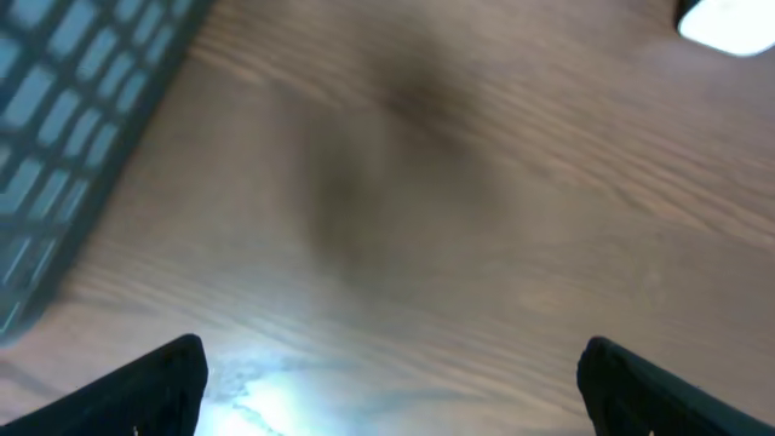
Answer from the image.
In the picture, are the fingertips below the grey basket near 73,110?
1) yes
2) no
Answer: 1
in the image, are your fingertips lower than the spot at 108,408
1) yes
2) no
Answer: 2
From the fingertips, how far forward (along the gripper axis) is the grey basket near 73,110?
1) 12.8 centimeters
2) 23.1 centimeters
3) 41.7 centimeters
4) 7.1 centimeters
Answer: 1
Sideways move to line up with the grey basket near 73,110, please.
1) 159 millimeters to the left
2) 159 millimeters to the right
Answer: 1
